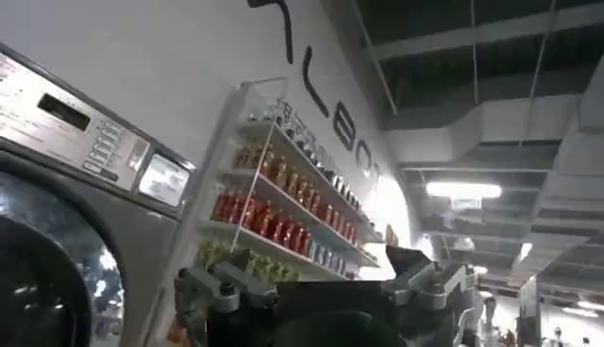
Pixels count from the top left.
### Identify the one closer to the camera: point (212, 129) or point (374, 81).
point (212, 129)

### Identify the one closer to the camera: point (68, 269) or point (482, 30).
point (68, 269)

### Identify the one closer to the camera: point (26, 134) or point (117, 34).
point (26, 134)

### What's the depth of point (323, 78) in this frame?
approximately 10.6 feet

